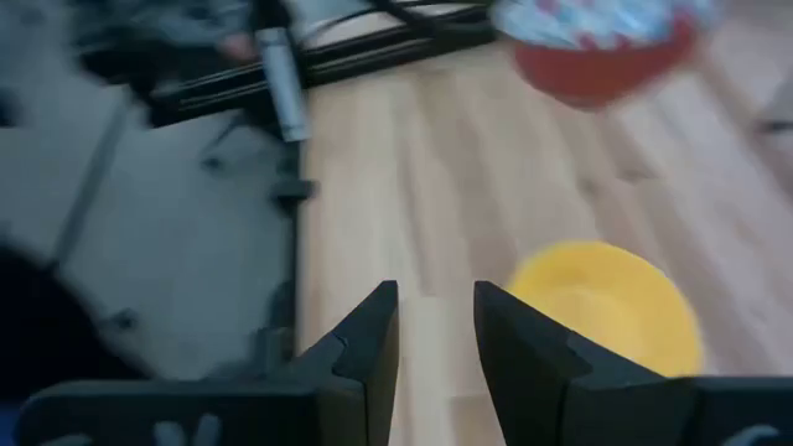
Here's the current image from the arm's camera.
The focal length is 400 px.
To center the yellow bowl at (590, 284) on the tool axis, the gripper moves 5in to the right and 4in down.
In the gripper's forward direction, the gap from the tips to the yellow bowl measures 7in.
